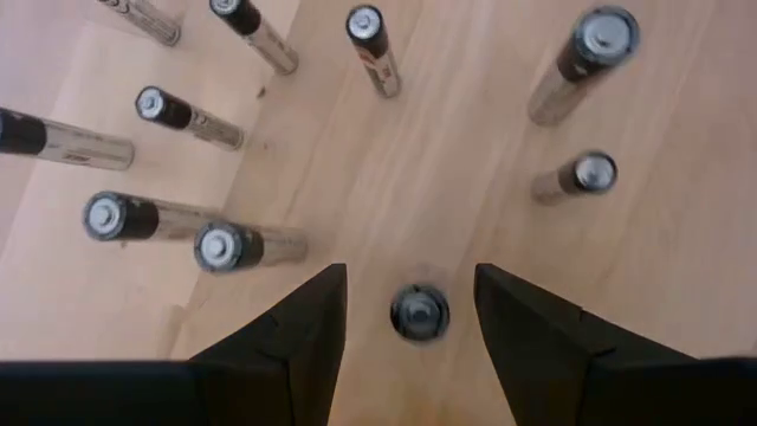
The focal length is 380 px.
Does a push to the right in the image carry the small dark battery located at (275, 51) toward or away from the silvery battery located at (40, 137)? away from
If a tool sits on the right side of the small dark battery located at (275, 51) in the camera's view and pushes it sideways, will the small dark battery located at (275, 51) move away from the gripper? yes
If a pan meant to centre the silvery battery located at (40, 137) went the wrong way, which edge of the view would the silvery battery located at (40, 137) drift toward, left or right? left
